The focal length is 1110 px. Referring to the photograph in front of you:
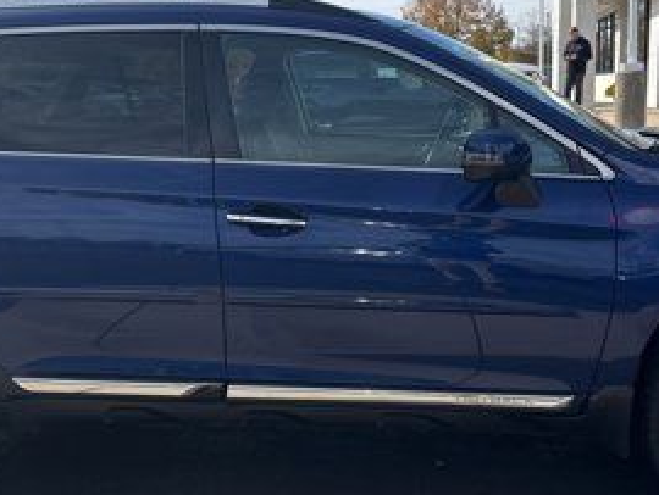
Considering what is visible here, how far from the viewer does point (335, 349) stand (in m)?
3.59

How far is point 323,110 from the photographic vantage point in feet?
12.1

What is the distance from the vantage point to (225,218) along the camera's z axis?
3563mm

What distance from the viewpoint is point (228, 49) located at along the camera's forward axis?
12.3 feet

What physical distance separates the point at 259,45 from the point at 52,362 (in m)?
1.28

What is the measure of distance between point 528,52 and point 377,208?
64.6 meters

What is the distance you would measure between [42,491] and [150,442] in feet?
1.89

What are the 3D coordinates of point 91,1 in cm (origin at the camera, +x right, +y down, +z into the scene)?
(-84, -87, 395)

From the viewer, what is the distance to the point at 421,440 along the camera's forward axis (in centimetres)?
452

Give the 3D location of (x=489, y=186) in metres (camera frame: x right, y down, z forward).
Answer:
(0.50, -0.19, 3.49)

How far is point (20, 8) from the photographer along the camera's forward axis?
12.9 ft

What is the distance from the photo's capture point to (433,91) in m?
3.65

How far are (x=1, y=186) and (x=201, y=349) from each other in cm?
85

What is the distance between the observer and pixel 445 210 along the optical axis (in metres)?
3.49

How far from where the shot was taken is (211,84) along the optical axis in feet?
12.2

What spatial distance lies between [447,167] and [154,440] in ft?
6.17

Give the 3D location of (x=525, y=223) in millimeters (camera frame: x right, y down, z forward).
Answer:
(612, -76, 3467)

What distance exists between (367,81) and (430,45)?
0.24 m
